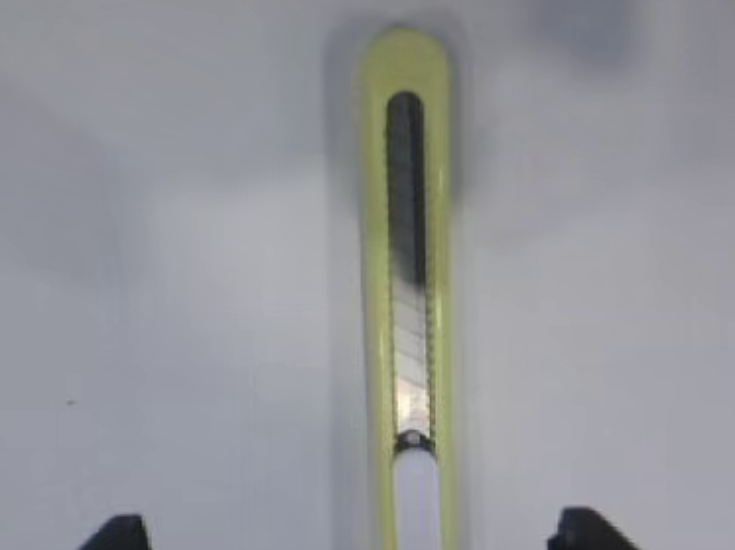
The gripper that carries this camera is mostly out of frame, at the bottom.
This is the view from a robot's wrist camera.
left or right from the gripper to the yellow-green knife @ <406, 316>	right
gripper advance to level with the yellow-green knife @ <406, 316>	0.061 m
